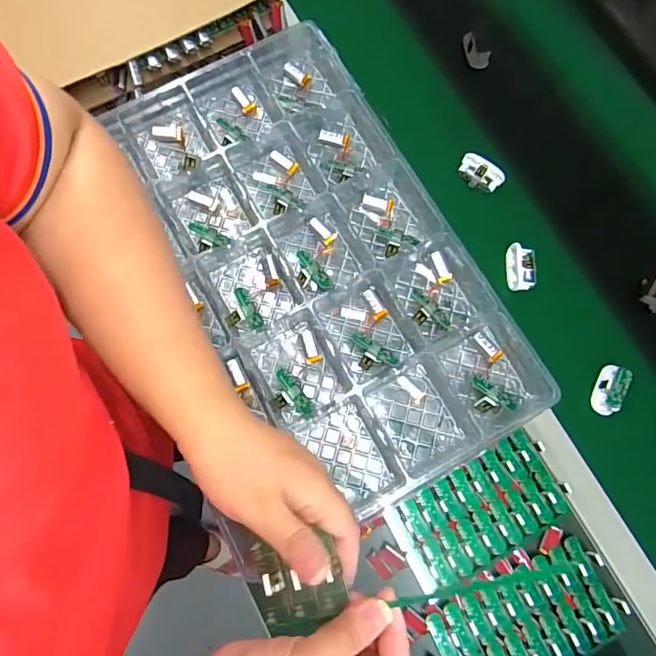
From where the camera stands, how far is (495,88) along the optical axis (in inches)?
29.12

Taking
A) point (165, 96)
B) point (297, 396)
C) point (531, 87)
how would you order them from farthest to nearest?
point (531, 87)
point (165, 96)
point (297, 396)

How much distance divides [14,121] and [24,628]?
23.3 centimetres

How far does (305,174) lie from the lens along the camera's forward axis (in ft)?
1.610

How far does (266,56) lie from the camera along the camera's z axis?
51.2 centimetres

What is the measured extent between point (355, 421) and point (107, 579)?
0.764 feet

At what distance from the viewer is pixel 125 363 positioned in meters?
0.273

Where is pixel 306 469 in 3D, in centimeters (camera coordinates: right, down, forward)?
(-1.2, 8.1, 26.9)

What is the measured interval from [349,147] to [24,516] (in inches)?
17.61

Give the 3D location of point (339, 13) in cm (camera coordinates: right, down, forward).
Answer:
(1.9, -51.0, 76.1)

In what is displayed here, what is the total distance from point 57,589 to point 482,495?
422mm

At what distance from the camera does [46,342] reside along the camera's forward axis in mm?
210

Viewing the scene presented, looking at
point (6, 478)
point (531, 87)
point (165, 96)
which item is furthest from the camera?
point (531, 87)

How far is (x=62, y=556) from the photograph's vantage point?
0.206 meters

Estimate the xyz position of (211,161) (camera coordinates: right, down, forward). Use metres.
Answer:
(-0.118, -0.169, 0.475)

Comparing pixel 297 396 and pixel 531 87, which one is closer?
pixel 297 396

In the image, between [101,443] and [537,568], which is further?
[537,568]

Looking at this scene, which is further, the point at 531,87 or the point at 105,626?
the point at 531,87

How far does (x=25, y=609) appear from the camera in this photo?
0.181m

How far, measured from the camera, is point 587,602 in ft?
1.585

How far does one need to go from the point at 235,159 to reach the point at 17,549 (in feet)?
1.325

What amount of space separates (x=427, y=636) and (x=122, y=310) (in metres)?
0.454

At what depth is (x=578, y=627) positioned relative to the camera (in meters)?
0.474
